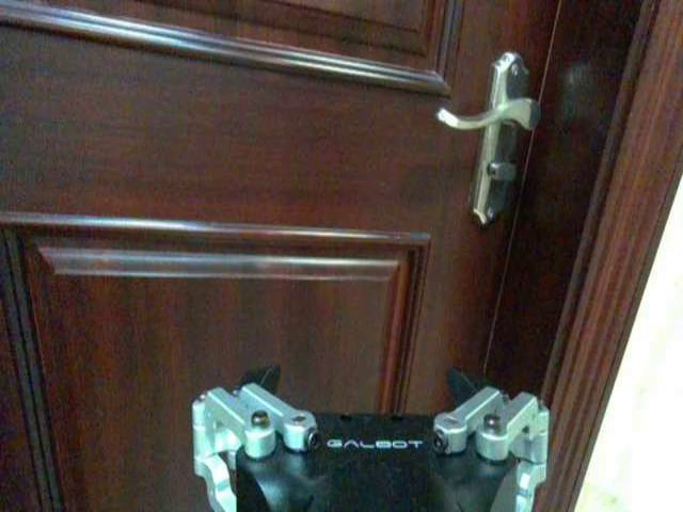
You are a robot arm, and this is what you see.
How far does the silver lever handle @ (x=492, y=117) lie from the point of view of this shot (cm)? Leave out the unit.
34.5

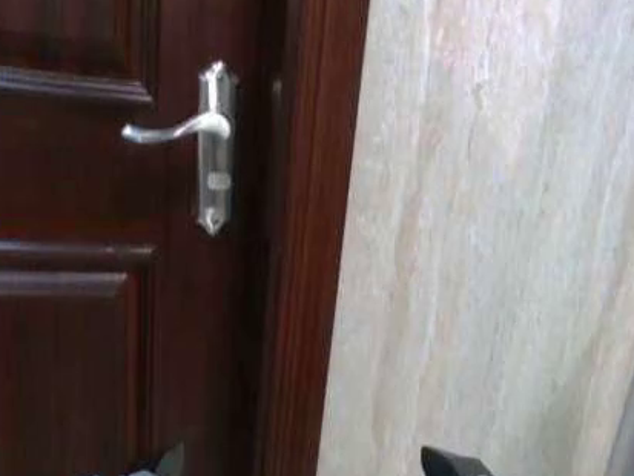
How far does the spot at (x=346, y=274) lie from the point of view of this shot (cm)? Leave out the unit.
55.4

